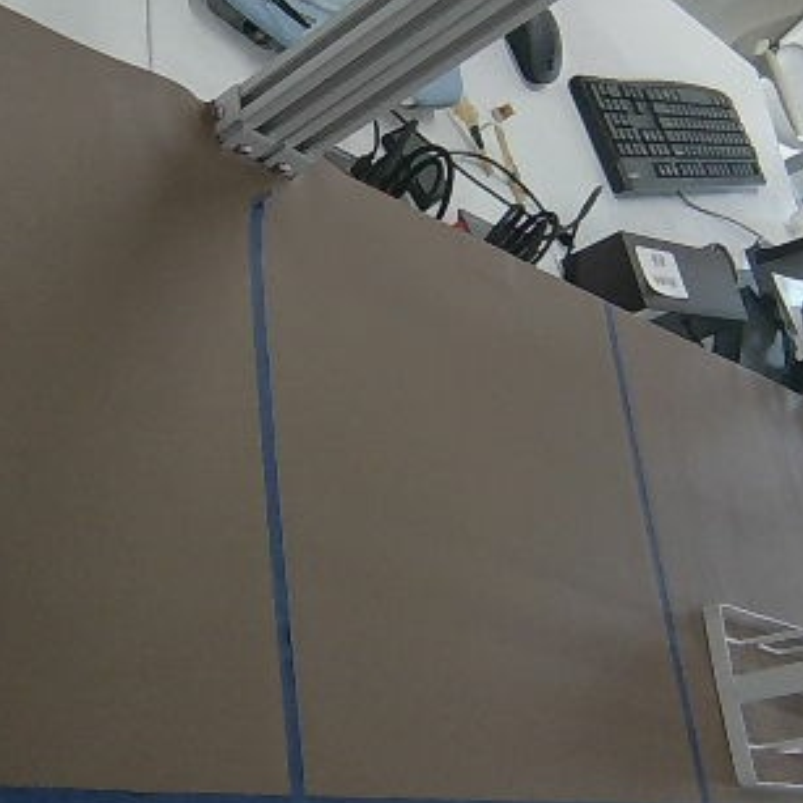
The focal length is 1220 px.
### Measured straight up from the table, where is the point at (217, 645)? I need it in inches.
Its height is 0.0 inches.

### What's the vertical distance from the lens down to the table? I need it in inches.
It's 17.7 inches up.

